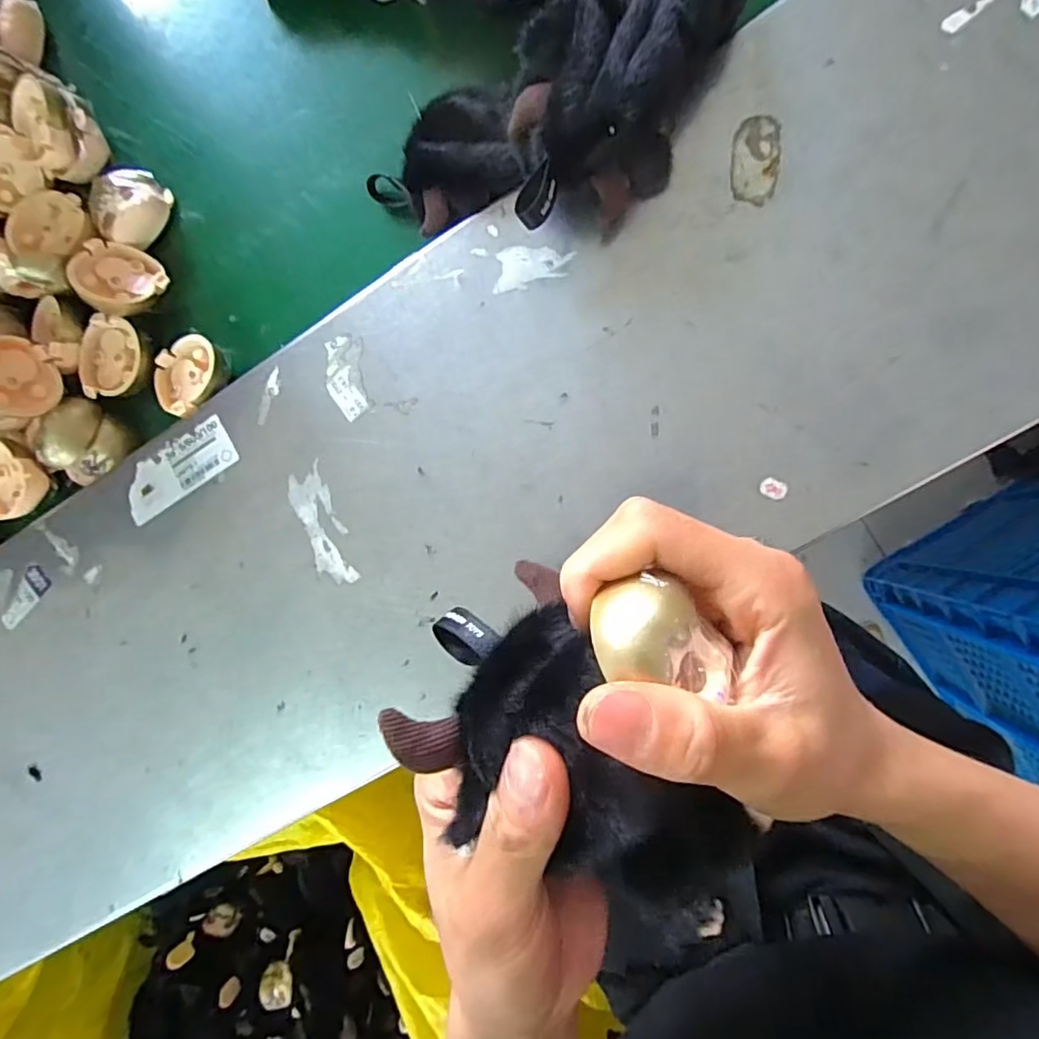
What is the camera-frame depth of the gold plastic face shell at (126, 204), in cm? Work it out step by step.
Edge pixels: (88, 205), (175, 205)
Physical span across the line of sight ≈ 5.5 cm
Span in pixels = 175 - 88 = 87 px
Focal length ≈ 590 px
Distance from the camera = focal length · physical span / span in pixels = 590 · 5.5 / 87 = 37.3 cm
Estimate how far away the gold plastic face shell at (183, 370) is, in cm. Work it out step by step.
Edge pixels: (187, 334), (187, 416)
Physical span across the line of sight ≈ 5.0 cm
Span in pixels = 416 - 334 = 82 px
Distance from the camera = focal length · physical span / span in pixels = 590 · 5.0 / 82 = 36.0 cm
